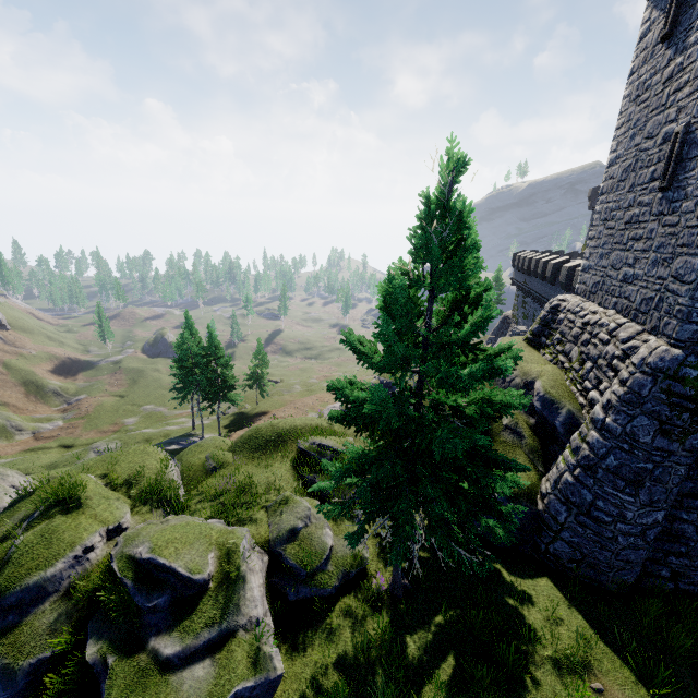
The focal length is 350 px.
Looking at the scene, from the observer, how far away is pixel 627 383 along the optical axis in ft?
36.8

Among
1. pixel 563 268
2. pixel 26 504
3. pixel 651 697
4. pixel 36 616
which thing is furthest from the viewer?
pixel 563 268

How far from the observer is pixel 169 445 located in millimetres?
36625

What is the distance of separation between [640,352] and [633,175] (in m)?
8.36

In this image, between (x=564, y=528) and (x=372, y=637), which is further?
(x=564, y=528)

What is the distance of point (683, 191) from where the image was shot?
36.8 ft

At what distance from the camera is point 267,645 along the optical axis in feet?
29.6

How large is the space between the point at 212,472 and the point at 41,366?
243 feet

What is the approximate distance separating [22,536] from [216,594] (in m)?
6.83

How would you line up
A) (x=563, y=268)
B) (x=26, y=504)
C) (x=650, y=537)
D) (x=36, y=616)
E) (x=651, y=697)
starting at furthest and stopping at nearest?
(x=563, y=268), (x=26, y=504), (x=650, y=537), (x=36, y=616), (x=651, y=697)

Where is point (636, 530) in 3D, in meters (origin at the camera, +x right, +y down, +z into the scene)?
(8.88, 5.61, 10.78)

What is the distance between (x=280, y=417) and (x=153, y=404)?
1194 inches

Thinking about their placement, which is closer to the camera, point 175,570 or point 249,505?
point 175,570

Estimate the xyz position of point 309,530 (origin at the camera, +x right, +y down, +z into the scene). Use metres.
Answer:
(-1.40, 6.37, 12.25)

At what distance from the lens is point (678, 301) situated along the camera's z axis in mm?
10773

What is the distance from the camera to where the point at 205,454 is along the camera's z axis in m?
20.1

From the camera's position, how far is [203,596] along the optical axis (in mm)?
9258

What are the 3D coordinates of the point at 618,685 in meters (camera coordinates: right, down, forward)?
(6.63, 8.27, 8.58)

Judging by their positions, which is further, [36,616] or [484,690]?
[36,616]

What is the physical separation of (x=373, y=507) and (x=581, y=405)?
10220 millimetres

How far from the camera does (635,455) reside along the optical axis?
1067 centimetres

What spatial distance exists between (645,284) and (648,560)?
9.47 m

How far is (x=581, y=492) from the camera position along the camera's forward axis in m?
11.5
